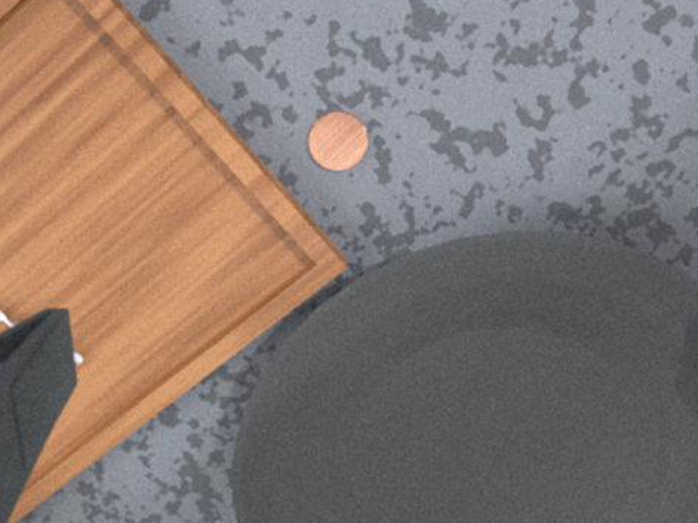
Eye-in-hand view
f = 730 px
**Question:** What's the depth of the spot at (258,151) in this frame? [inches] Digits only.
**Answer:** 10.3

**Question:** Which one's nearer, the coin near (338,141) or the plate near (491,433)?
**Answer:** coin

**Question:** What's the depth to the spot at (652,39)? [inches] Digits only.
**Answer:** 9.9

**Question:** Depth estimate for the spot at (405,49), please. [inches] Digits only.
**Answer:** 9.8

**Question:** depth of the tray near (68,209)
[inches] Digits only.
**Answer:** 10.3

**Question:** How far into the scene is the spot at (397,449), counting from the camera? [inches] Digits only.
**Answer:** 12.0

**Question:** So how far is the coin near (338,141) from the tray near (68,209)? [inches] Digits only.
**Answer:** 4.0

